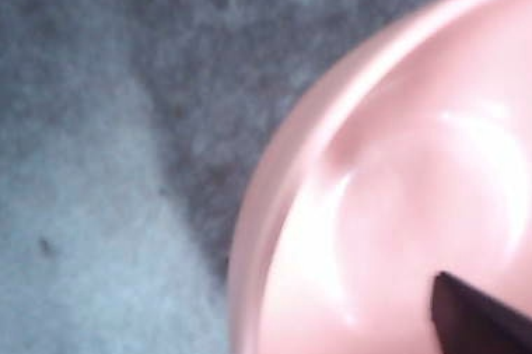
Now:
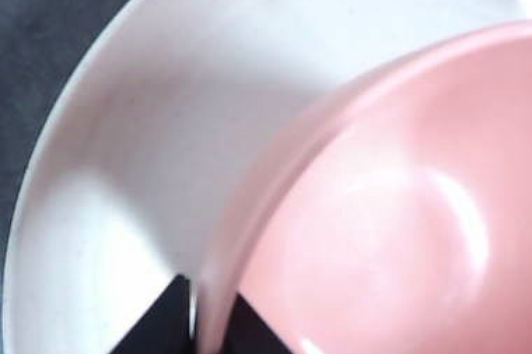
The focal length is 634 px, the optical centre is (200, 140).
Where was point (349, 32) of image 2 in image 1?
out of view
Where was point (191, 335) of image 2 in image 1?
on the gripper
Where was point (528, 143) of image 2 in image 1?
out of view
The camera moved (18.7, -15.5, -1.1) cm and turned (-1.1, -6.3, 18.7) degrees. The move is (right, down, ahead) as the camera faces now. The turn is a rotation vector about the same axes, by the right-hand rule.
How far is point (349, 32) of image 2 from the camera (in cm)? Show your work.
In image 1: out of view, so can't triangulate
Depth ≈ 16.4 cm
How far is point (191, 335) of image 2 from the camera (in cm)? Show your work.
In image 1: it moves with the camera, so can't triangulate
Depth ≈ 10.3 cm
